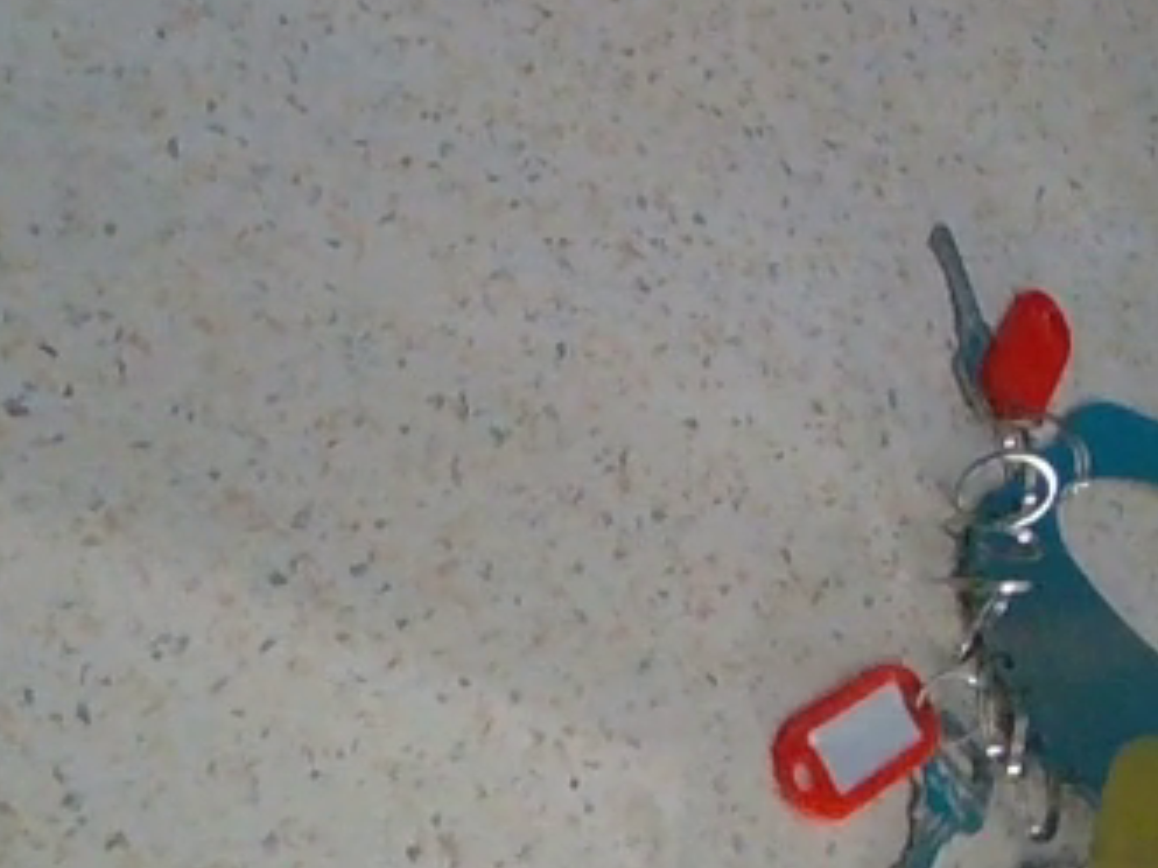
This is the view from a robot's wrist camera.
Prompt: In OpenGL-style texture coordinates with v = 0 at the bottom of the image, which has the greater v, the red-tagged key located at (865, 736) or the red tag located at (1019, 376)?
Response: the red tag

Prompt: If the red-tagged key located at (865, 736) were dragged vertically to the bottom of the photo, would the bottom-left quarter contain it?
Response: no

